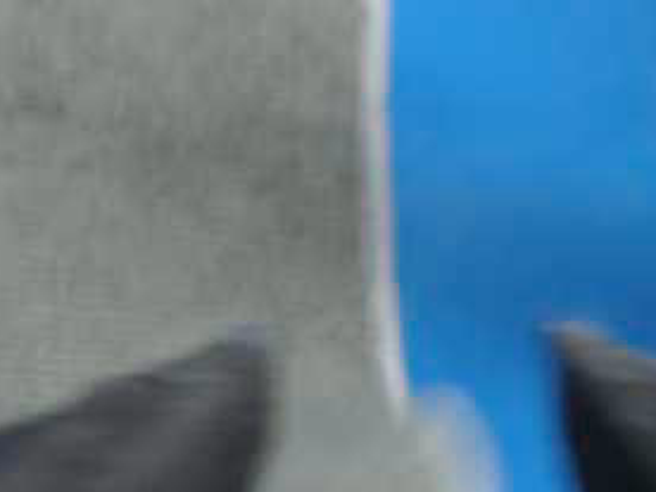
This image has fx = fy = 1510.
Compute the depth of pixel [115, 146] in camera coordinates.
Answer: 289 millimetres
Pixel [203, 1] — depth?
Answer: 306 millimetres
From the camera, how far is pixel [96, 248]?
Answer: 281 millimetres
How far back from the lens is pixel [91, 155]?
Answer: 286 millimetres
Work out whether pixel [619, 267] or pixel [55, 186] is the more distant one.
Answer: pixel [619, 267]
